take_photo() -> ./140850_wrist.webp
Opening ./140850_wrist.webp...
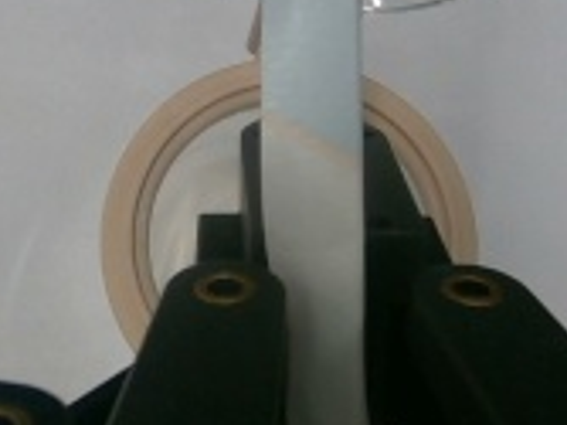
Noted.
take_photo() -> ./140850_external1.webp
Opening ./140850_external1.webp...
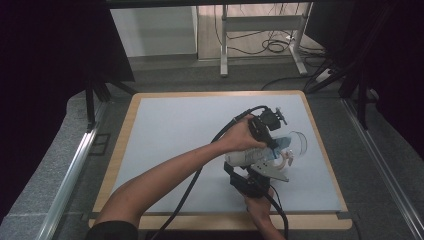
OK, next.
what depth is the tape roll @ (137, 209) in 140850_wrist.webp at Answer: 15 cm
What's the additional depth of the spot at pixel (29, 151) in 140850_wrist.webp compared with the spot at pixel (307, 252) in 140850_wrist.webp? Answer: 15 cm
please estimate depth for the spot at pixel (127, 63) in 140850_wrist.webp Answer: 25 cm
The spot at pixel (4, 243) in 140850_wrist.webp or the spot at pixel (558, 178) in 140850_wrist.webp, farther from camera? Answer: The spot at pixel (558, 178) in 140850_wrist.webp
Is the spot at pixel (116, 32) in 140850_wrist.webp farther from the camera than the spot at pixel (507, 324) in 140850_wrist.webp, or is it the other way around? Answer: The spot at pixel (116, 32) in 140850_wrist.webp
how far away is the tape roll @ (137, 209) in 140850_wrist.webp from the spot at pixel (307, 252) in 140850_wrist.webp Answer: 7 cm
